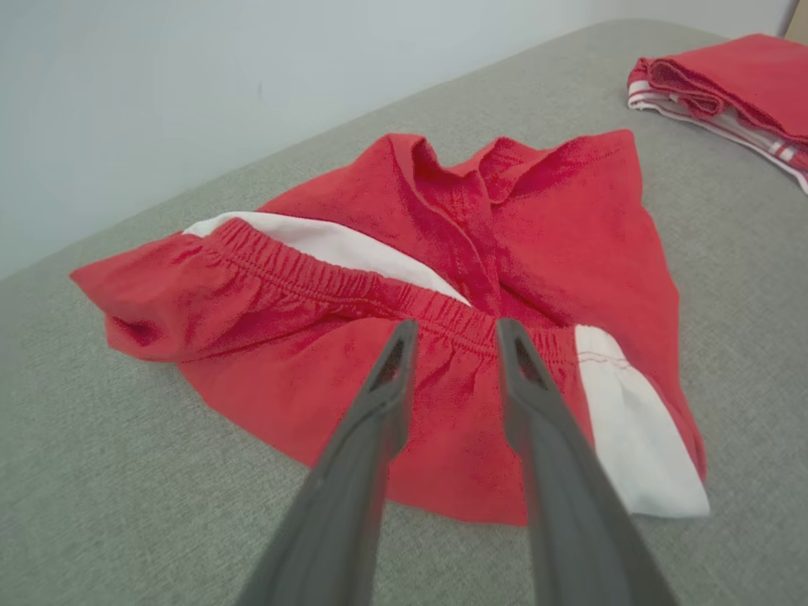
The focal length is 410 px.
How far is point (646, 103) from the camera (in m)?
0.316
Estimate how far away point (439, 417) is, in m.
0.173
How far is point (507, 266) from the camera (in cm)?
22.6
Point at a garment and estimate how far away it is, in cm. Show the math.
Pixel: (266, 297)
Opposite edges: (115, 347), (677, 318)
Size in the image = sqrt((677 - 115)^2 + (347 - 318)^2) = 563 px
Actual size ≈ 27.6 cm
Distance = focal length * actual size / size in the image = 410 * 27.6 / 563 = 20.1 cm
